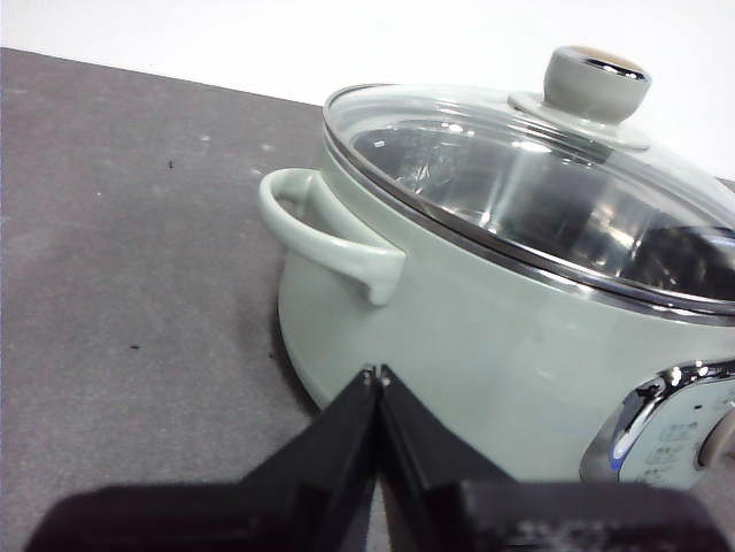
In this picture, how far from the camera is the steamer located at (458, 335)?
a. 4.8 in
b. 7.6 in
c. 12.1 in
b
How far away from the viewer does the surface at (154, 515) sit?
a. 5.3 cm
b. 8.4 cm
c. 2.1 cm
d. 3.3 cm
a
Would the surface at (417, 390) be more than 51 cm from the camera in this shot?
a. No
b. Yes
a
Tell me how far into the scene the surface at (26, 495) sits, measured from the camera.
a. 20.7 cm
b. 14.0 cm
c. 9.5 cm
a
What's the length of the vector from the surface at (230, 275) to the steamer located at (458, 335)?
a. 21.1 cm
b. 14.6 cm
a
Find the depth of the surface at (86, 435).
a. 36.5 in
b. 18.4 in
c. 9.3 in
c
